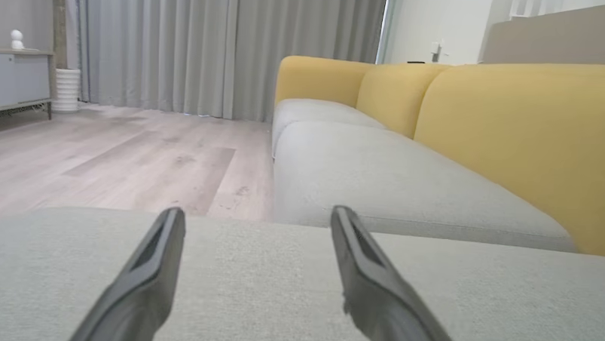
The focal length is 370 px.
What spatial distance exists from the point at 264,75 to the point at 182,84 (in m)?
0.822

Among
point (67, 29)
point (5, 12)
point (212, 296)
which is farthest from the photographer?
point (67, 29)

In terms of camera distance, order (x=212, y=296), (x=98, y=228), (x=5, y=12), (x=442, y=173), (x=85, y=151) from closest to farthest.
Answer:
(x=212, y=296) < (x=98, y=228) < (x=442, y=173) < (x=85, y=151) < (x=5, y=12)

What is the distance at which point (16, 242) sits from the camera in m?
0.345

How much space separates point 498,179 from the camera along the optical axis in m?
1.120

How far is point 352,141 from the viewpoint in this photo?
1.230 m

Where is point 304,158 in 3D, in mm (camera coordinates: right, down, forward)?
(4, -34, 1037)

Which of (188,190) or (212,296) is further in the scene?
(188,190)

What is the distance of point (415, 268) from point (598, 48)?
1.257 m

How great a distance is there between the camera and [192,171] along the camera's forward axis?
188.6 centimetres

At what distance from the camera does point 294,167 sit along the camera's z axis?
1.026m

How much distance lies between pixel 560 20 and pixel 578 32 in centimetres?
12.0

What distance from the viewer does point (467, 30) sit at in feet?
6.805

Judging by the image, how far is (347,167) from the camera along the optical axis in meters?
0.918

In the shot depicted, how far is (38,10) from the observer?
278.8 centimetres

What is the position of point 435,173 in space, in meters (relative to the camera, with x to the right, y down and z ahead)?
(0.331, 0.008, 0.977)

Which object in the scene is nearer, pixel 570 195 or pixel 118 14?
pixel 570 195

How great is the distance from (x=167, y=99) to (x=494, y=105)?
10.375ft

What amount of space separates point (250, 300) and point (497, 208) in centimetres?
66.2

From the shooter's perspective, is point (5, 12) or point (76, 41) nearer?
point (5, 12)

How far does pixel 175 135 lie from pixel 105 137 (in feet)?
1.653

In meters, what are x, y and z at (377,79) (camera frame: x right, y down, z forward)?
(0.469, -0.580, 2.465)

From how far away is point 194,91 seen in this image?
143.27 inches
